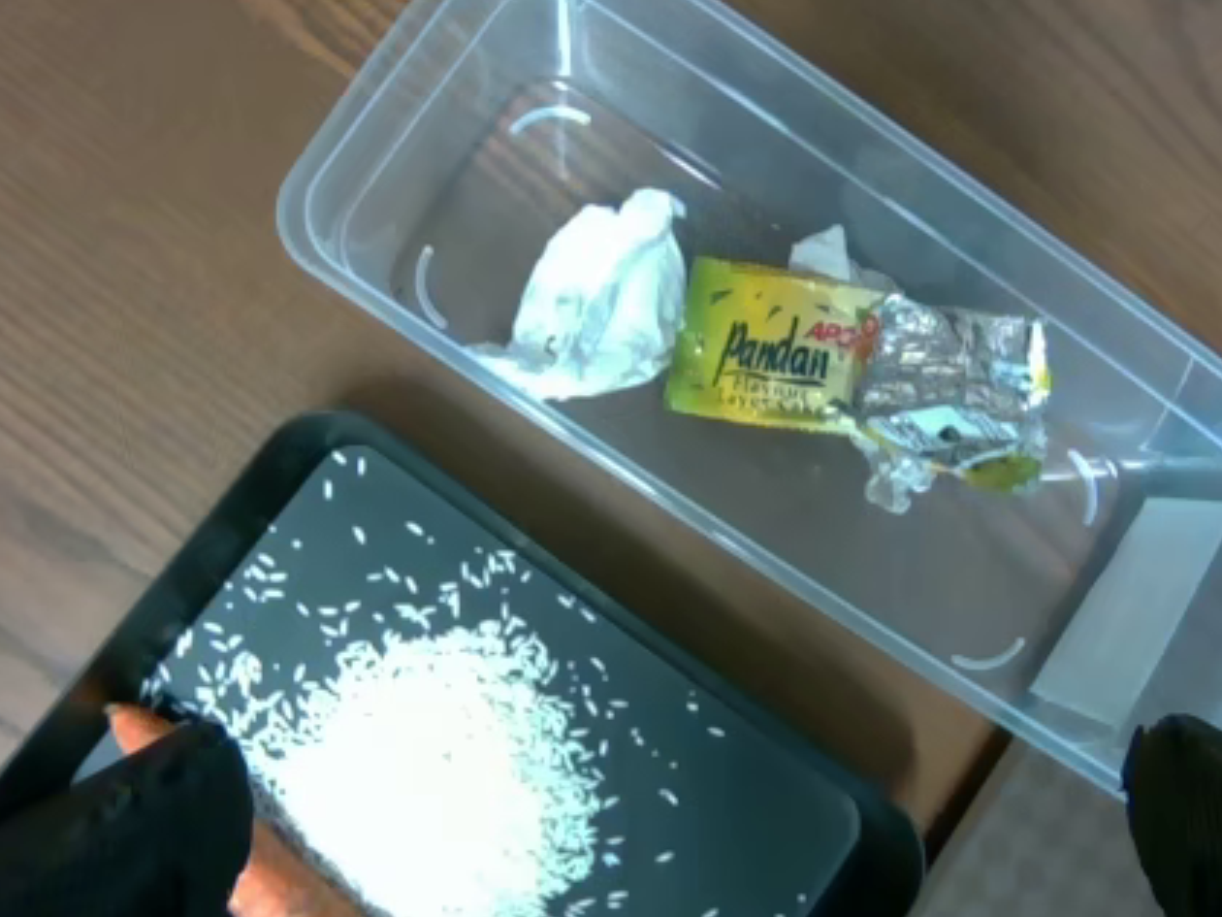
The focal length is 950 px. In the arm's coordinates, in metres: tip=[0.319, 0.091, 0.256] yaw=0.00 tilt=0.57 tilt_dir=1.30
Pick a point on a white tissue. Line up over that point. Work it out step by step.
White tissue: pixel (600, 301)
Where the gripper would land: (559, 586)
Offset right in the image ≈ 0.011 m
Offset up in the image ≈ 0.100 m
Image right, in the arm's axes = (cos(yaw), sin(yaw)) = (cos(0.00), sin(0.00)) = (1.000, 0.000)
Image up, in the arm's axes = (-sin(yaw), cos(yaw)) = (0.000, 1.000)
Move = offset right × image right + offset up × image up = 0.011 × (1.000, 0.000) + 0.100 × (0.000, 1.000) = (0.011, 0.100) m
New position = tip + move = (0.319, 0.091) + (0.011, 0.100) = (0.330, 0.191) m
Distance to move = √(0.011² + 0.100²) = 0.101 m
Lined up already (within 0.02 m)? 0.101 ≥ 0.02, so no
